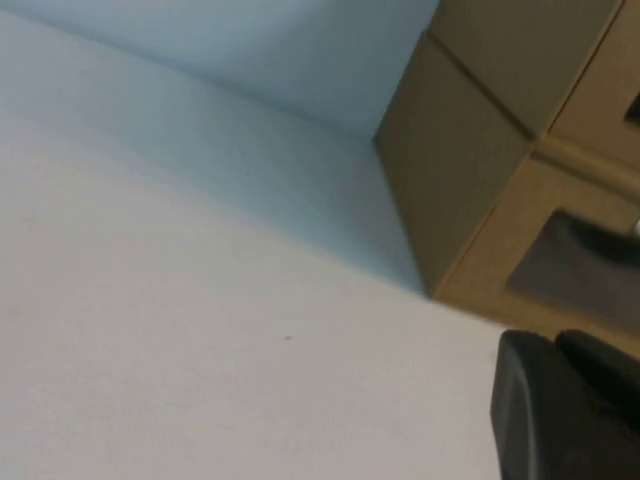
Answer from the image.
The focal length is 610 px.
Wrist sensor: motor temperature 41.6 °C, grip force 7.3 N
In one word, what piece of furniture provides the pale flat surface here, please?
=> Table
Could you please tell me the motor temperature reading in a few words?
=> 41.6 °C
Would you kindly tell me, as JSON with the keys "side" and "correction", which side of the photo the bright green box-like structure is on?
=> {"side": "right", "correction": "The box-like structure is brown, not bright green."}
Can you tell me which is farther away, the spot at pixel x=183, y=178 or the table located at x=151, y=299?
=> The spot at pixel x=183, y=178 is farther.
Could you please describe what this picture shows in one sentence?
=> A mostly bare white table with a brown, box-like structure at the upper right and part of a black gripper at the lower right.
